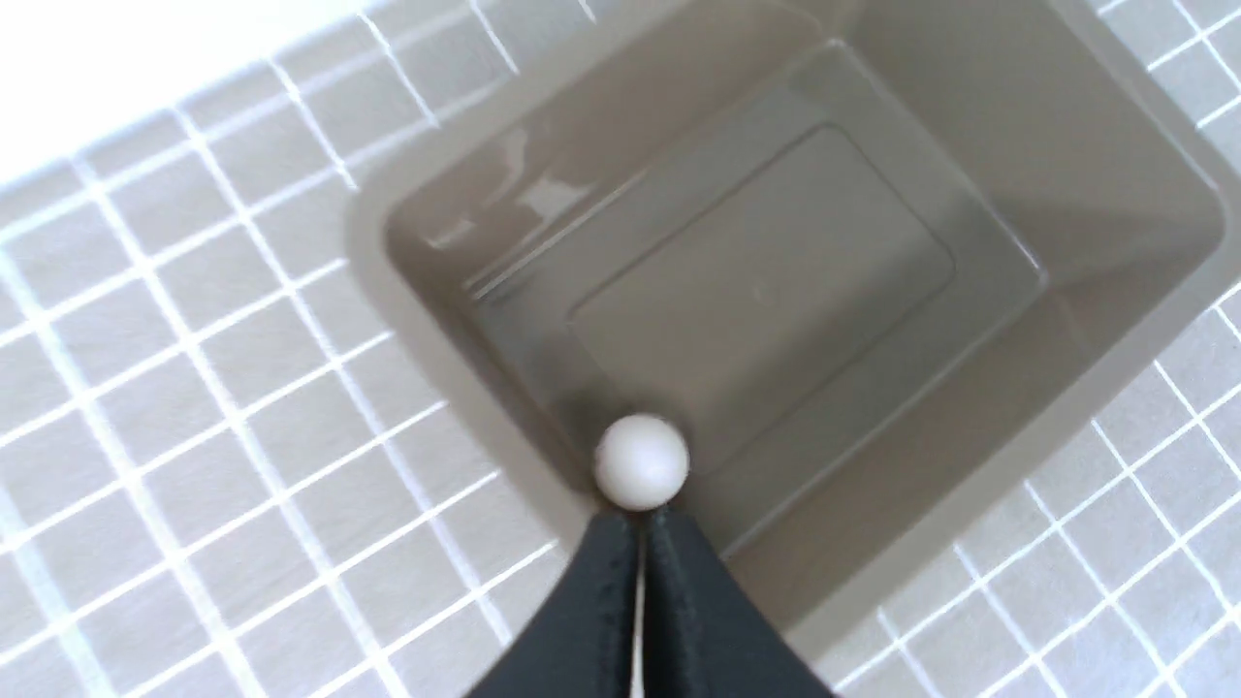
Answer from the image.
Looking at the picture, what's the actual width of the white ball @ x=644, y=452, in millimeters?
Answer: 39 mm.
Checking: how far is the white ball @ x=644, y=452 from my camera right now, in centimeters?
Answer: 35.8 cm.
